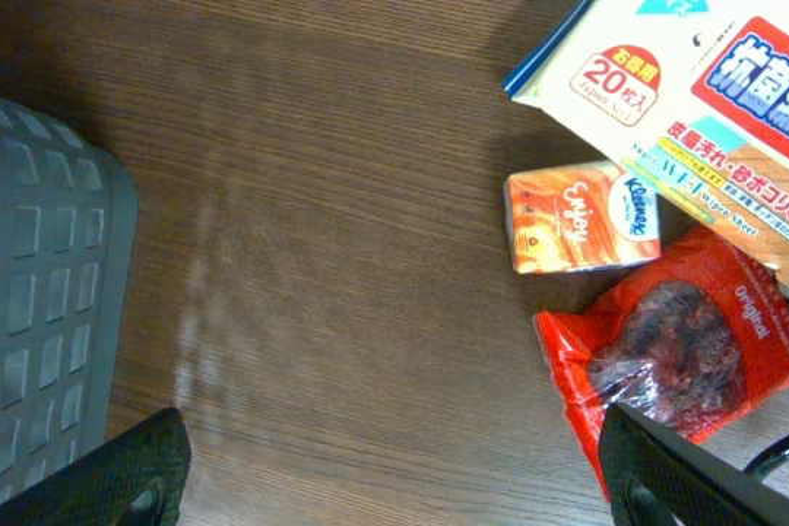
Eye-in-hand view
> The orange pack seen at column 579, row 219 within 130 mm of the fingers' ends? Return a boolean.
false
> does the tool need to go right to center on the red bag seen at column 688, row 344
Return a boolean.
true
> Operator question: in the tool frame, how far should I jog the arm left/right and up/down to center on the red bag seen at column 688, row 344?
right: 151 mm, down: 71 mm
